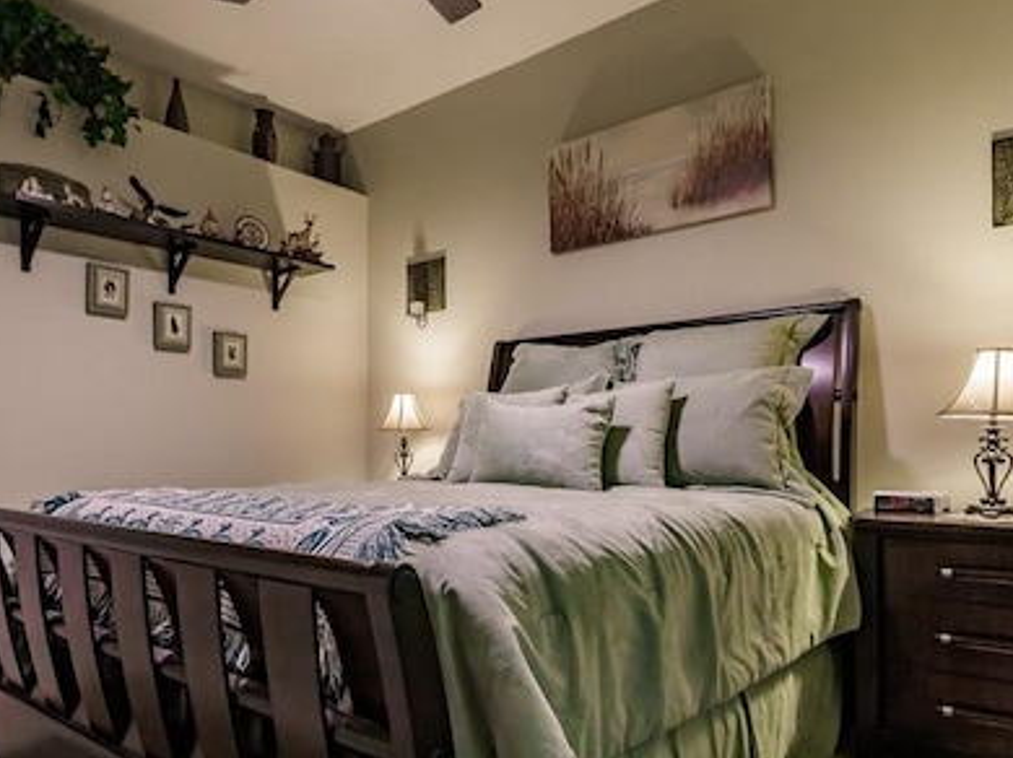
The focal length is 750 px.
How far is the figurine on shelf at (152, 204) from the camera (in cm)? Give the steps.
Edges: (127, 181), (187, 222)
Physical size ≈ 32.2 cm
Apparent size = sqrt((187 - 127)^2 + (222 - 181)^2) = 73 px
Depth = focal length * physical size / apparent size = 750 * 32.2 / 73 = 330.8 cm
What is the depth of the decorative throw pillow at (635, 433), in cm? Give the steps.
Edges: (641, 384), (635, 486)
Physical size ≈ 33.6 cm
Apparent size = sqrt((641 - 635)^2 + (486 - 384)^2) = 102 px
Depth = focal length * physical size / apparent size = 750 * 33.6 / 102 = 247.1 cm
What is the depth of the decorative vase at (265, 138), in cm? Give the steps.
Edges: (264, 107), (264, 161)
Physical size ≈ 28.4 cm
Apparent size = 161 - 107 = 54 px
Depth = focal length * physical size / apparent size = 750 * 28.4 / 54 = 394.4 cm
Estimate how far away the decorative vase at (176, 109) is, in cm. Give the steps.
Edges: (174, 77), (184, 132)
Physical size ≈ 27.2 cm
Apparent size = sqrt((184 - 174)^2 + (132 - 77)^2) = 56 px
Depth = focal length * physical size / apparent size = 750 * 27.2 / 56 = 364.3 cm
